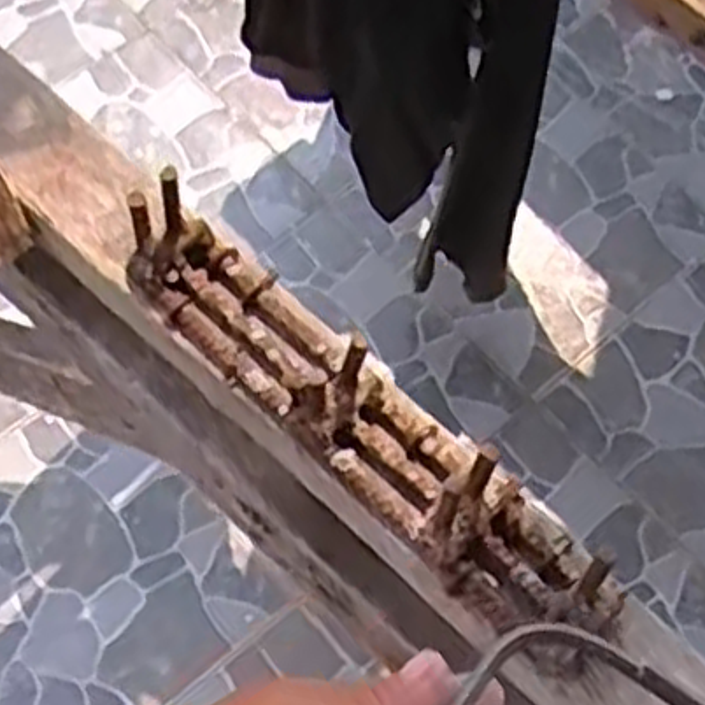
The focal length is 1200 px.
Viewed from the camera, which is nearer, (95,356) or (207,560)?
(95,356)

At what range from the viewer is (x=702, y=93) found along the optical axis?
5.847ft

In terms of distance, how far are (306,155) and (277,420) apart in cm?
110.0

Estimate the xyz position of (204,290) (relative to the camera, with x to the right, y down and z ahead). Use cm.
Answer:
(-8.5, -3.5, 69.0)

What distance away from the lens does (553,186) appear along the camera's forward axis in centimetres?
168.2

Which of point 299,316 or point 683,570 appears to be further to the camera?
point 683,570

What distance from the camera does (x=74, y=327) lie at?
80.1cm

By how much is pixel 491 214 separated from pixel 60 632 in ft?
2.335

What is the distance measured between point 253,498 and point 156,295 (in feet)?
0.451

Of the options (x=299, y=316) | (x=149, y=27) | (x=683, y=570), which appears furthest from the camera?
(x=149, y=27)

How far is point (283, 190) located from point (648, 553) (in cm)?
70.3

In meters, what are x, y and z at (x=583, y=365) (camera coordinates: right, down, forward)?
(0.305, 0.018, 1.583)

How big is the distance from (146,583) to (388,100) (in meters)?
0.689

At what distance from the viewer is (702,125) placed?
175.6 cm

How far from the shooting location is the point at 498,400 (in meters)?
1.557

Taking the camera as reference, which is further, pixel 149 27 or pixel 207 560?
pixel 149 27

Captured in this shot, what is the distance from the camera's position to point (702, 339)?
160.0 centimetres

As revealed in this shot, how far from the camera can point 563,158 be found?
1.714m

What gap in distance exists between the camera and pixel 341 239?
1.650 metres

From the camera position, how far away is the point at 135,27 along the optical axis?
6.215 feet

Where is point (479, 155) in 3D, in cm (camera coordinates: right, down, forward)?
(13.0, -20.0, 123.2)

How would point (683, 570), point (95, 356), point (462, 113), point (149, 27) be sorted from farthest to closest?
1. point (149, 27)
2. point (683, 570)
3. point (462, 113)
4. point (95, 356)

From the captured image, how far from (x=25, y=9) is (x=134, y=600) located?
36.30 inches
